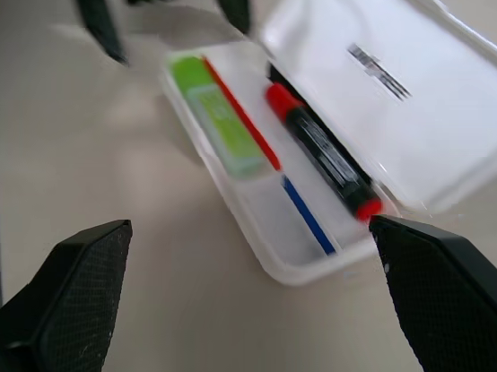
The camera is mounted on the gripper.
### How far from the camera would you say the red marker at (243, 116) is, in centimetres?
Around 23.4 cm.

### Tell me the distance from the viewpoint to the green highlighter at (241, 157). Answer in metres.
It's about 0.217 m away.

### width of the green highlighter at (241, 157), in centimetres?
roughly 2.5 cm

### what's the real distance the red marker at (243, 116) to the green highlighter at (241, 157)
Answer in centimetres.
Straight line: 3.4 cm.

